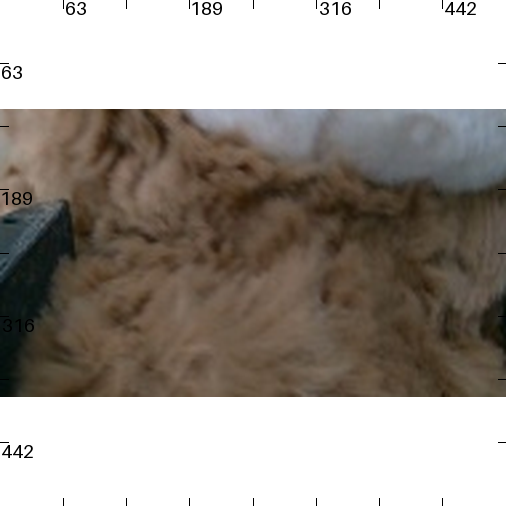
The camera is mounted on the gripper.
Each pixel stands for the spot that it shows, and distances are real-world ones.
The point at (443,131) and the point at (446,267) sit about 0.019m from each other.
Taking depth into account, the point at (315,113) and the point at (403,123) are 0.012m apart.
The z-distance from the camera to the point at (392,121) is 0.077m.
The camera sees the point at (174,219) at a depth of 0.085m.
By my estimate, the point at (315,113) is 0.075m from the camera.
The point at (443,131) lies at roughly 0.079m from the camera.
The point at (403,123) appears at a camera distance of 0.078m.
